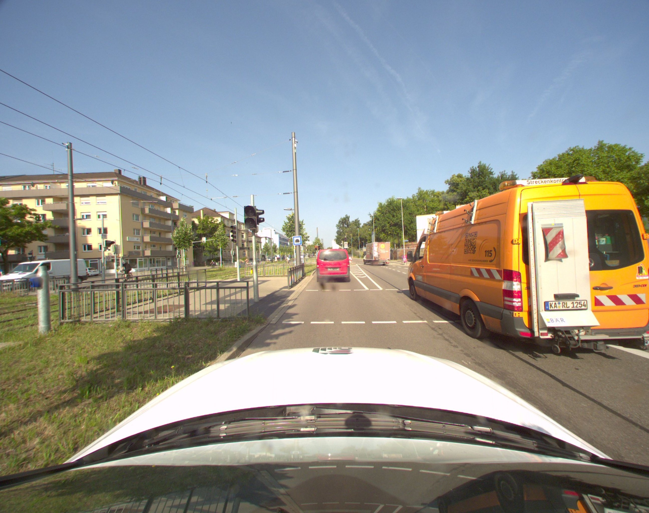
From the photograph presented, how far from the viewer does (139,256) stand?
154 feet

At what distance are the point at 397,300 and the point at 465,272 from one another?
3655mm

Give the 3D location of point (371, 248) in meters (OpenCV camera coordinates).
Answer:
(5.63, -0.85, 31.94)

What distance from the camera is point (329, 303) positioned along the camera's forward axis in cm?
770

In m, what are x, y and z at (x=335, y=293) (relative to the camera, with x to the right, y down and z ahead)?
(0.25, 1.49, 9.48)

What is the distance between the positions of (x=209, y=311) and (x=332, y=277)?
7.00 meters

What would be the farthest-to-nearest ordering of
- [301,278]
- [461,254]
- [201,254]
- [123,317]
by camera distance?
[201,254]
[301,278]
[123,317]
[461,254]

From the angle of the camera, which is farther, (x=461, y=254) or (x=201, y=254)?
(x=201, y=254)

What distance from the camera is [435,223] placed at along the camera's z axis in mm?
6373

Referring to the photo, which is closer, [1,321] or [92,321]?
[92,321]

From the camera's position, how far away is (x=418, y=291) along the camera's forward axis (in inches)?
298

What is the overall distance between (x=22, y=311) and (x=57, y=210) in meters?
50.3

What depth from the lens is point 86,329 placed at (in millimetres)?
5305

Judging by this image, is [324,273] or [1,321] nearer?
[1,321]

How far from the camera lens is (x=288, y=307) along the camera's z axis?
7180 millimetres

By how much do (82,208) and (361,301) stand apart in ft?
189

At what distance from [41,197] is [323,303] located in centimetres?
6221

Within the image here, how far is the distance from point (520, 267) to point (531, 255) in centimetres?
19

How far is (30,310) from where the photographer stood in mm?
8238

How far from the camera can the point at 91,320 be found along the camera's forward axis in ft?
18.5

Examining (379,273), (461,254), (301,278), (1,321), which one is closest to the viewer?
(461,254)

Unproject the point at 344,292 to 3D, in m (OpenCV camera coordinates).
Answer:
(0.62, 1.51, 9.80)

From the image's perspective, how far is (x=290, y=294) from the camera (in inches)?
374
